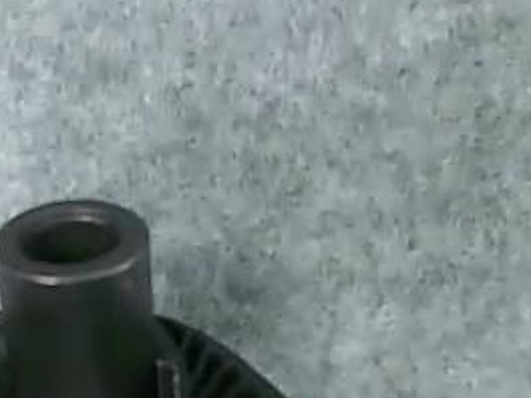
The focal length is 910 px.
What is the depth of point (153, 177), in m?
0.139
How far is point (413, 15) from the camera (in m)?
0.139
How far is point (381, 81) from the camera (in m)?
0.140
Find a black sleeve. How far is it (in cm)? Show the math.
Pixel: (77, 342)
Edge pixels: (12, 363), (159, 339)
Apparent size = sqrt((159 - 12)**2 + (363 - 339)**2) = 149 px
Real size ~ 1.9 cm
Distance from the camera = focal length * real size / apparent size = 910 * 1.9 / 149 = 11.6 cm
